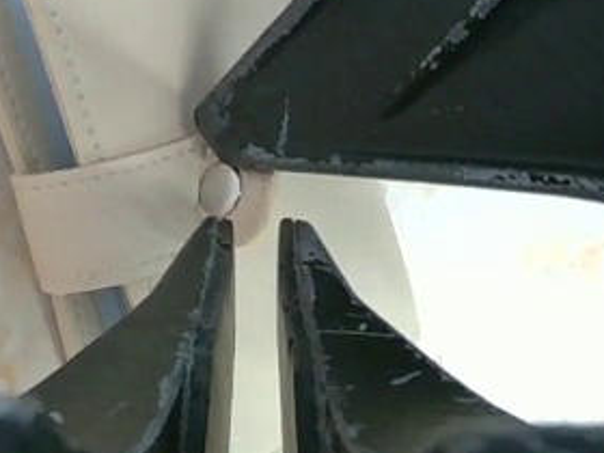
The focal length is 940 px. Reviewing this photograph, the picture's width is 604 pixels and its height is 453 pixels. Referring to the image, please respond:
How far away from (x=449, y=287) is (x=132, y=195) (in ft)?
0.381

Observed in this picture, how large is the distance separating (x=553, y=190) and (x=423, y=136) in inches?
0.89

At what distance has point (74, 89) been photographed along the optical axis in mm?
154

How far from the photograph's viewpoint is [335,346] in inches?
3.72

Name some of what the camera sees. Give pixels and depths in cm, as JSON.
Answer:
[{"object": "card holder", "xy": [113, 18], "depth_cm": 15.2}, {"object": "strap", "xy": [104, 216], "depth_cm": 16.2}]

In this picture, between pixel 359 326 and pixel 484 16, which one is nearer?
pixel 359 326

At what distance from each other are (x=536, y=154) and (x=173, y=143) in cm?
6.2

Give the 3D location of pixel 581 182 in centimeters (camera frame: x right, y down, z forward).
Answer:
(3.7, -0.6, 12.7)

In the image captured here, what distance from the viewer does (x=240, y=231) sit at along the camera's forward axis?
0.571ft

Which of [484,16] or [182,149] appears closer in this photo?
[484,16]

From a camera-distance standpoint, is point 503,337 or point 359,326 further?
point 503,337

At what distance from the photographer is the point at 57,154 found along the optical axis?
0.571 feet

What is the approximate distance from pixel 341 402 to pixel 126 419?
0.058 ft

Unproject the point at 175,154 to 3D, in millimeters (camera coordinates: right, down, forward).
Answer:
(-22, -13, 162)

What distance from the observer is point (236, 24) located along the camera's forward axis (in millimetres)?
161

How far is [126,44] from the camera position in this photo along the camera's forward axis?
153 millimetres

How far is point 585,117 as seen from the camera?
0.131 metres

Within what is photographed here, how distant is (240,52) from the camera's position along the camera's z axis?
16.4 cm
